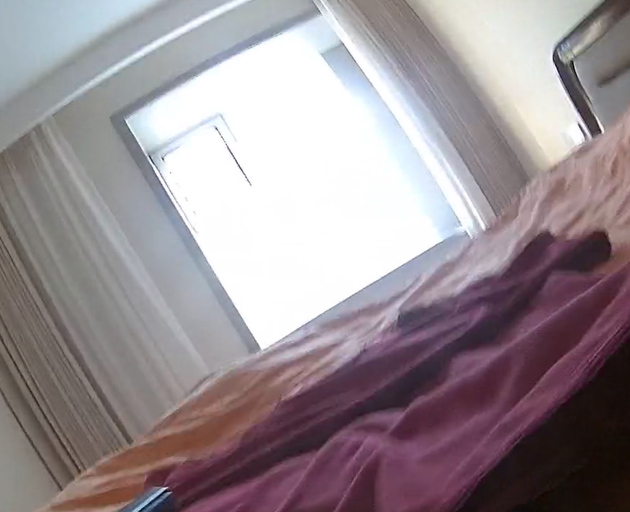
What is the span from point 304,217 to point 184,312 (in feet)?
3.076

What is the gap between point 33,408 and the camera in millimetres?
2685

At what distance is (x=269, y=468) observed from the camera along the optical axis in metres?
0.372

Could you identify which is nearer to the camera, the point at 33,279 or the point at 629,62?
the point at 629,62

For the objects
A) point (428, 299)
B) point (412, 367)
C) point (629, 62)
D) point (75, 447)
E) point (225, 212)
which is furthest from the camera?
point (225, 212)

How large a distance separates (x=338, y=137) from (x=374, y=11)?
87.4 cm

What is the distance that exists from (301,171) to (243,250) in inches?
25.02

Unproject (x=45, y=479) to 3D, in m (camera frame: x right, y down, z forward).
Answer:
(-1.508, 1.168, 2.540)

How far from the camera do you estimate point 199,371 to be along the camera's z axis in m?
2.803

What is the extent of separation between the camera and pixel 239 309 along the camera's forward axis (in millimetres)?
3024

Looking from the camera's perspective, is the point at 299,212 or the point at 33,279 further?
the point at 299,212

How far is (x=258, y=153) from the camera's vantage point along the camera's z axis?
343.1 centimetres

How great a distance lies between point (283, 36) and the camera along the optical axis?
126.66 inches

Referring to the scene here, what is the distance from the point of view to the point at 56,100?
2.770 m

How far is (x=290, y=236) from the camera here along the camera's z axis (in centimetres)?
330.0

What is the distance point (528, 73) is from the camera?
8.067 ft

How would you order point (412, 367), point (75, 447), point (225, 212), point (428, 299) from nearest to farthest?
point (412, 367) < point (428, 299) < point (75, 447) < point (225, 212)

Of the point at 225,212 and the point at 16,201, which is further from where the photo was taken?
the point at 225,212

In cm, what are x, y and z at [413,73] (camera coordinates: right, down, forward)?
(57.0, -109.8, 305.3)

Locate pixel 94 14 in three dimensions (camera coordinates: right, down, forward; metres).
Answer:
(-1.152, -1.359, 2.550)

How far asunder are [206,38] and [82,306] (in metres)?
1.764

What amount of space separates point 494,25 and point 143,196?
6.918 ft

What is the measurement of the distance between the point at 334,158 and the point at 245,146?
56.7 cm
